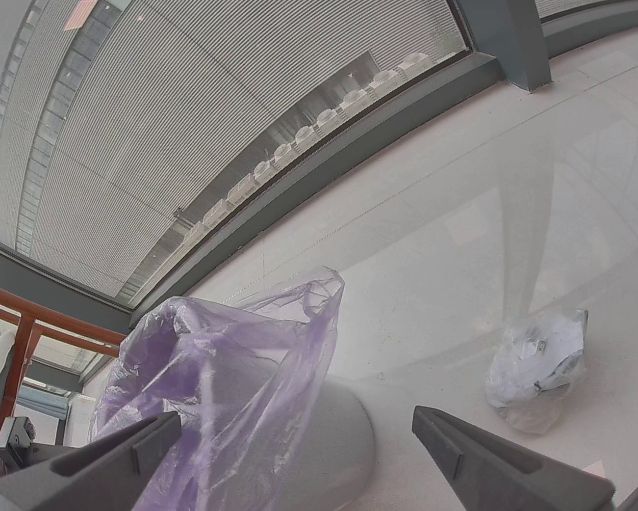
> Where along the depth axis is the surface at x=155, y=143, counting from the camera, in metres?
0.504 metres
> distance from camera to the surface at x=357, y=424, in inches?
9.5 inches
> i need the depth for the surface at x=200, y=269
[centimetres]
69.6 centimetres
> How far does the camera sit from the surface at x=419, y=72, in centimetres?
47.4 centimetres
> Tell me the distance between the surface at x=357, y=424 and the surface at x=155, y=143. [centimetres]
66.8 centimetres
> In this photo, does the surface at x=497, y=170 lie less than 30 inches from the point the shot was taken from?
yes
